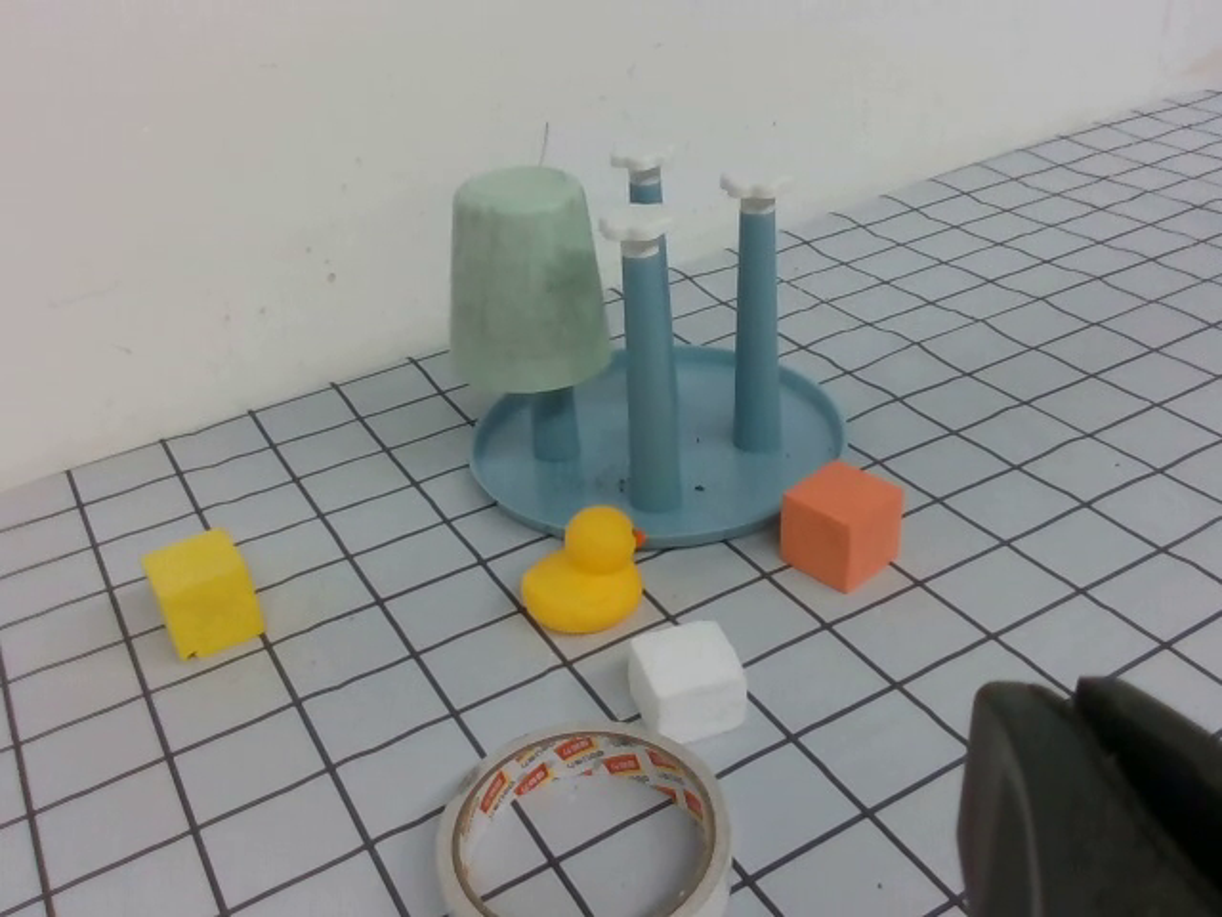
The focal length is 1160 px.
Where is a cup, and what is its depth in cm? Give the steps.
Location: (526, 277)
Edge pixels: (514, 169), (534, 391)
Apparent span = sqrt((534 - 514)^2 + (391 - 169)^2) = 223 px
True span: about 10.5 cm
Distance = focal length * true span / apparent span = 1160 * 10.5 / 223 = 54.6 cm
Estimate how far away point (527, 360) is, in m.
0.551
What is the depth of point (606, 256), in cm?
79.9
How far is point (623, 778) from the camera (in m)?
0.413
